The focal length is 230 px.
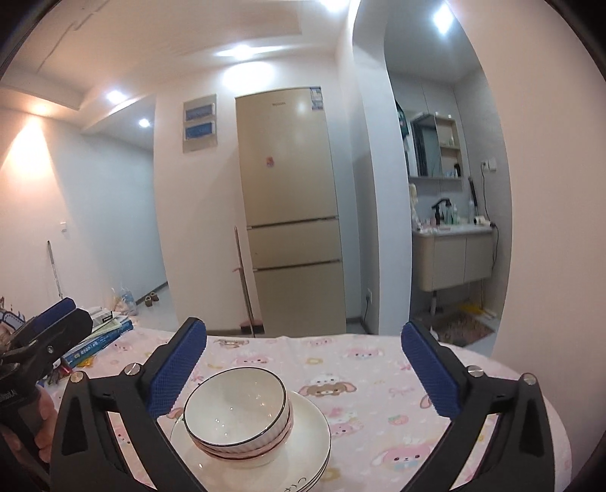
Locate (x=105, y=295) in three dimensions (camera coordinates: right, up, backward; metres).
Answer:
(-2.379, -0.510, -2.036)

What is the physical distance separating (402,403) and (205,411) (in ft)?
0.929

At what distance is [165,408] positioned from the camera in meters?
0.060

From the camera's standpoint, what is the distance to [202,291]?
1819 mm

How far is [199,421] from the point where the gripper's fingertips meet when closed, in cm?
18.4

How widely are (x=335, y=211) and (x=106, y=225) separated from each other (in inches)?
108.84

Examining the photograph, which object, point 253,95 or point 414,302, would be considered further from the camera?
point 414,302

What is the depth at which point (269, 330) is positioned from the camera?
1.389 metres

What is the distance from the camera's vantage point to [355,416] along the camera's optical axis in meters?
0.278

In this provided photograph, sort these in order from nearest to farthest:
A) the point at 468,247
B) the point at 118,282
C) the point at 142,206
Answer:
the point at 468,247, the point at 118,282, the point at 142,206

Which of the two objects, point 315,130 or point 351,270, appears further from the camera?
point 351,270

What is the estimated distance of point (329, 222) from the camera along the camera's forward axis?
127.6cm

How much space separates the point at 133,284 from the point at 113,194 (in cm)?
127.8

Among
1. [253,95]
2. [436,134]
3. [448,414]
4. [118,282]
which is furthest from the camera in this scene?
[118,282]

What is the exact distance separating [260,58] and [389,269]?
6.564 ft

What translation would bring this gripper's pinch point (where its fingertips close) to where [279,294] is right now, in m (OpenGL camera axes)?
(-0.131, -0.204, -1.210)

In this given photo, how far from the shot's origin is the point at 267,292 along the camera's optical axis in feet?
4.381

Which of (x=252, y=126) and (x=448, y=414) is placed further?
(x=252, y=126)

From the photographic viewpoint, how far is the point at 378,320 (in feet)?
4.894

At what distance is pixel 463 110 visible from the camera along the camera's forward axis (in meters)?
1.509

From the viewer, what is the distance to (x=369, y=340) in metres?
0.488

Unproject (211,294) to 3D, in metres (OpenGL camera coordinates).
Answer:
(-0.753, -0.346, -1.827)

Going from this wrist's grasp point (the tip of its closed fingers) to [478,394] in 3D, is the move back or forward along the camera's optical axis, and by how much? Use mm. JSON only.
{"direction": "back", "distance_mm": 83}

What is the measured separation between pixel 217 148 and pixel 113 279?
2159 mm

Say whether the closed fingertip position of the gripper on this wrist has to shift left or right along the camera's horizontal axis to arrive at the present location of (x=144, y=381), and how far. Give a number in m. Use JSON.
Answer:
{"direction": "left", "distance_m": 0.055}

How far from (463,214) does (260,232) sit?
1797 millimetres

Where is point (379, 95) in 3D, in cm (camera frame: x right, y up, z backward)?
(50.2, 101.5, -119.4)
